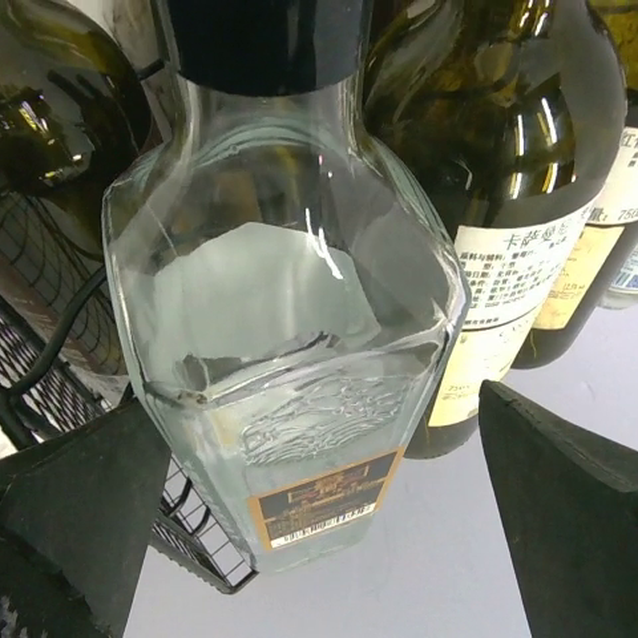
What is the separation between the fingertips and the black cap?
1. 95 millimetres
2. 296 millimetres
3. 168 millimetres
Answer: 1
